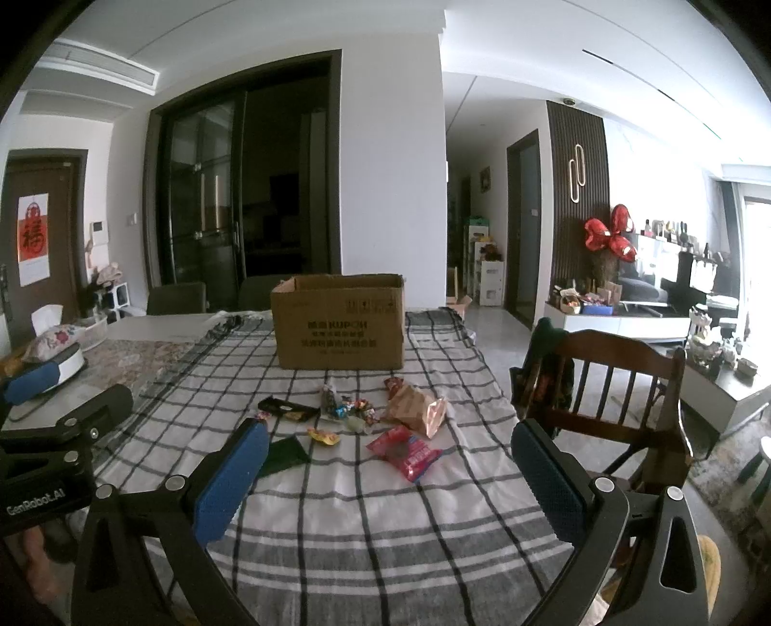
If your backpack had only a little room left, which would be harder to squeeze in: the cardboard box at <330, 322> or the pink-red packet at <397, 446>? the cardboard box
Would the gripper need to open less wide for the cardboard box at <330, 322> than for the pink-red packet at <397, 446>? no
